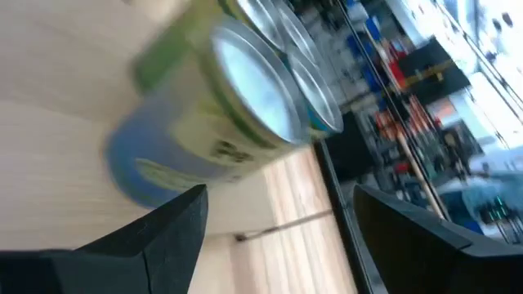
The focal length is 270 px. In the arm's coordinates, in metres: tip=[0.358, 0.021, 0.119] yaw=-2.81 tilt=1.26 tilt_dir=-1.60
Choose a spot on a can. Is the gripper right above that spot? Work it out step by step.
Can: pixel (324, 111)
Spot straight below the gripper: (164, 249)
Gap right in the image ≈ 0.043 m
Gap up in the image ≈ 0.084 m
Image right, in the arm's axes = (cos(yaw), sin(yaw)) = (cos(-2.81), sin(-2.81)) = (-0.946, -0.326)
Image up, in the arm's axes = (-sin(yaw), cos(yaw)) = (0.326, -0.946)
Move = gap right · image right + gap up · image up = 0.043 · (-0.946, -0.326) + 0.084 · (0.326, -0.946) = (-0.013, -0.093) m
New position = tip + move = (0.358, 0.021) + (-0.013, -0.093) = (0.345, -0.072) m
Length of the move = √((-0.013)² + (-0.093)²) = 0.094 m
Lined up (within 0.02 m)? 0.094 ≥ 0.02, so no
